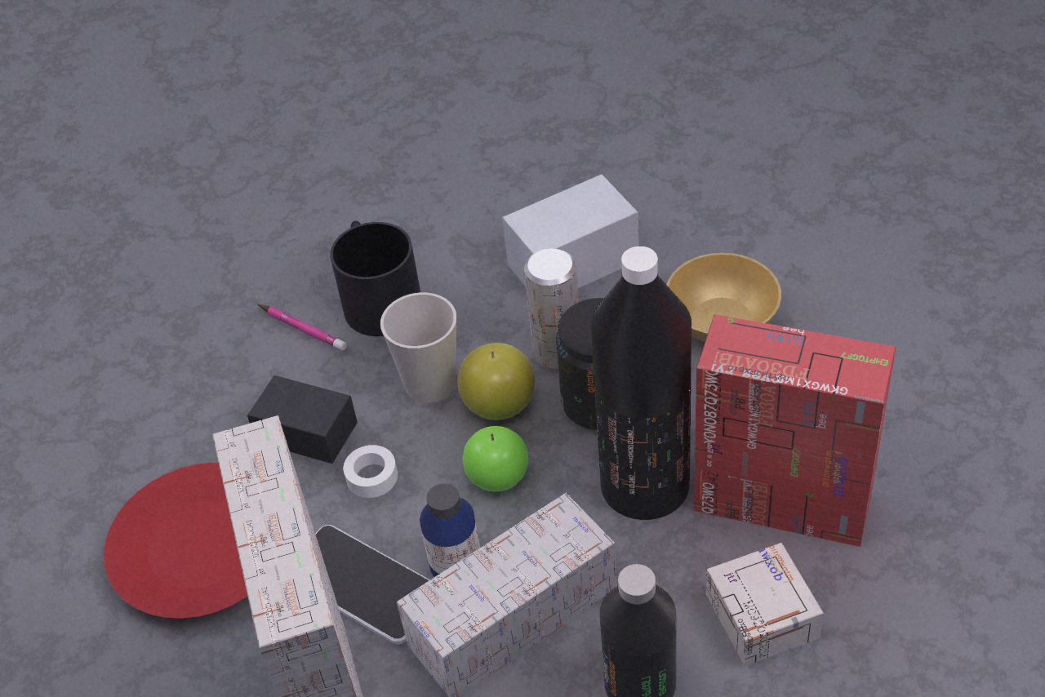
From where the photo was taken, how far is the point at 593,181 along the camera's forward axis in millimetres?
1642

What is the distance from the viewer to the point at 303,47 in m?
1.987

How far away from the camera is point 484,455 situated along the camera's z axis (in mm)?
1415

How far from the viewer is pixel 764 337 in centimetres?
128.2

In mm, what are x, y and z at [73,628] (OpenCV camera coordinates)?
(-425, 266, 1384)

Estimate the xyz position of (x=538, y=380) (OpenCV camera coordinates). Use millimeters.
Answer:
(17, 34, 1549)

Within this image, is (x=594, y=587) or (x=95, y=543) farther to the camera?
(x=95, y=543)

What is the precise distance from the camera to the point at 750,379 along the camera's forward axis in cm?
125.4

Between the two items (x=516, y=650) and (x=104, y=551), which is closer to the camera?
(x=516, y=650)

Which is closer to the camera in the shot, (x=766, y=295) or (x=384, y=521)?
(x=384, y=521)

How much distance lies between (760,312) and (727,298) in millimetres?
45

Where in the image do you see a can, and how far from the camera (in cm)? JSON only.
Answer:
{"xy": [549, 299], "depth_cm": 147.5}

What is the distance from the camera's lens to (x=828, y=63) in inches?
73.87

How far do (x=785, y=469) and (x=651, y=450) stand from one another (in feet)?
0.402

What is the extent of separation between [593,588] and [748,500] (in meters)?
0.171

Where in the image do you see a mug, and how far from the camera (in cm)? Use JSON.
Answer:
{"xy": [371, 259], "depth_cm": 164.1}

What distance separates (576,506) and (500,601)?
12.0 centimetres

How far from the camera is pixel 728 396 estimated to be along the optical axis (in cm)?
127.9

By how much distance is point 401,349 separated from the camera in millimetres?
1468
